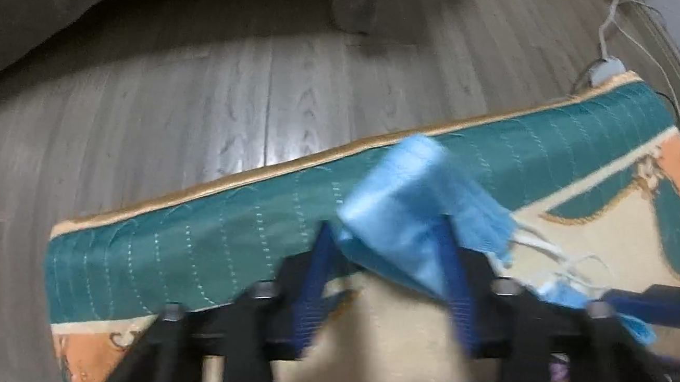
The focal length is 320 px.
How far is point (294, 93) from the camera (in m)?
0.46
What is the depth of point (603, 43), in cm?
58.6
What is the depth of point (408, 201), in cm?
11.0
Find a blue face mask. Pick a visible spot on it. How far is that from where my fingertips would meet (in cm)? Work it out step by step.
Where the fingertips would meet: at (387, 232), depth ≈ 13.1 cm
Blue face mask: at (391, 213), depth ≈ 10.7 cm
Ahead = object depth − fingertip depth = 10.7 − 13.1 = -2.4 cm
Right of the fingertips ≈ 0.1 cm
Down from the fingertips ≈ -1.3 cm
Distance = √(ahead² + right² + down²) = √((-2.4)² + 0.1² + (-1.3)²) = 2.7 cm
